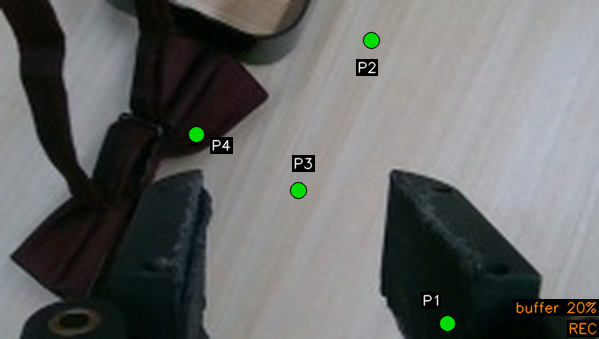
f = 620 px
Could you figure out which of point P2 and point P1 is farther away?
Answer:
point P2
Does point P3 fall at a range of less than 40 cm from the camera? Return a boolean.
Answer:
True
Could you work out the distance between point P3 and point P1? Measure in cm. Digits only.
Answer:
18.0
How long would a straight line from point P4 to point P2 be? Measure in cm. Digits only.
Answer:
8.9
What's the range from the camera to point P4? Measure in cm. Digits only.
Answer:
25.3
